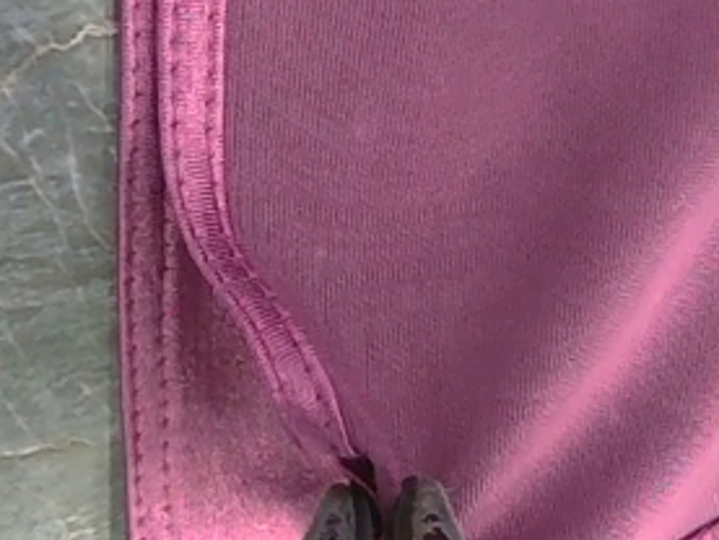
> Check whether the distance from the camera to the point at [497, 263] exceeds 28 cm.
Nope.
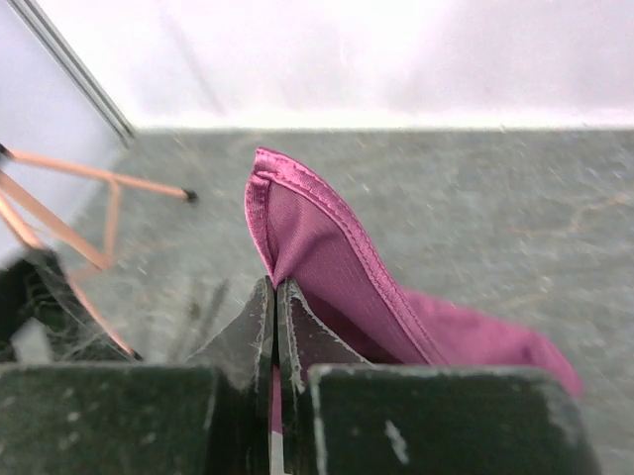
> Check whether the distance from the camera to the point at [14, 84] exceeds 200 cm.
Nope.
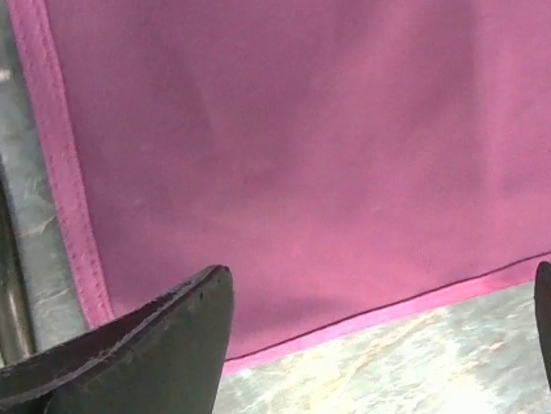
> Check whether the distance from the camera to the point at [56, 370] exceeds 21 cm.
Nope.
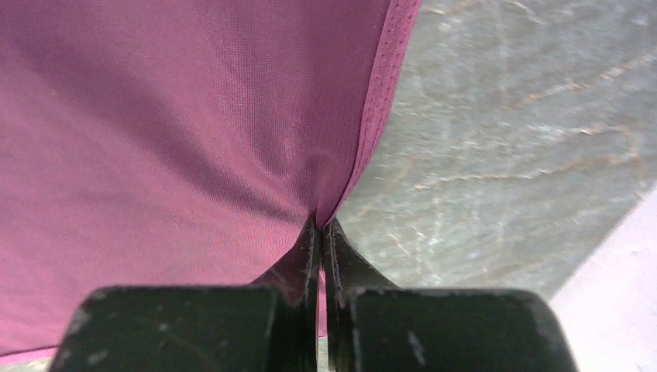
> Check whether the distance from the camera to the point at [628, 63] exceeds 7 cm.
Yep.
